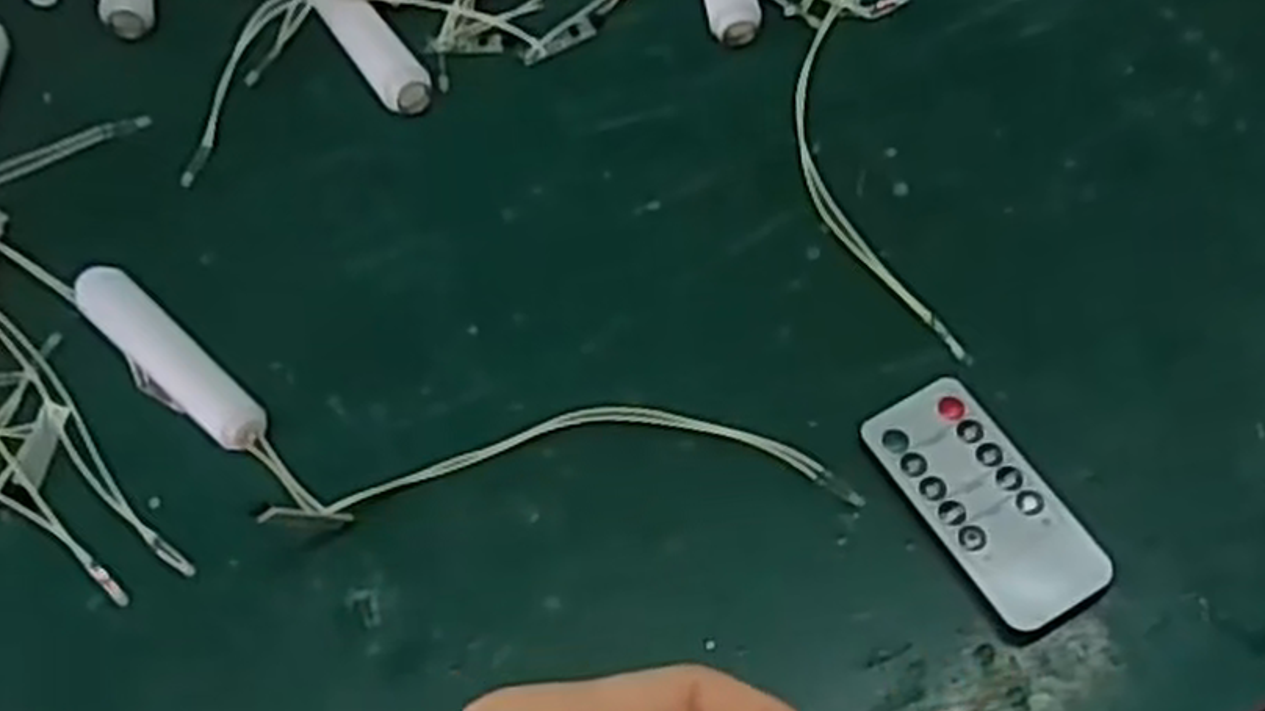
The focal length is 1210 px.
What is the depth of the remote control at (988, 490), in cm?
37.5
